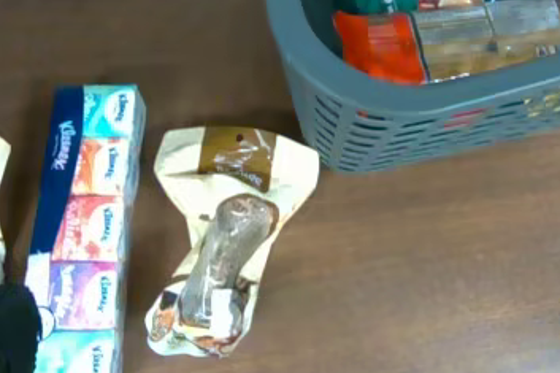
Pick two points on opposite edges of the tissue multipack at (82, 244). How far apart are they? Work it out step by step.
Real size ≈ 7.8 cm
Opposite edges: (30, 240), (128, 249)
Size in the image = √((128 − 30)² + (249 − 240)²) = 98 px
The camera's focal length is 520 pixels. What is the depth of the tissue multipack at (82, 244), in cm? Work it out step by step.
Depth = focal length × real size / size in the image = 520 × 7.8 / 98 = 41.4 cm
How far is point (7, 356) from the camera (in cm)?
8.5
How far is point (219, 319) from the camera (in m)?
0.413
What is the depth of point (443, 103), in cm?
25.1
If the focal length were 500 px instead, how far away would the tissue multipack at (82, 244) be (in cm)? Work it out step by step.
Depth = focal length × real size / size in the image = 500 × 7.8 / 98 = 39.8 cm
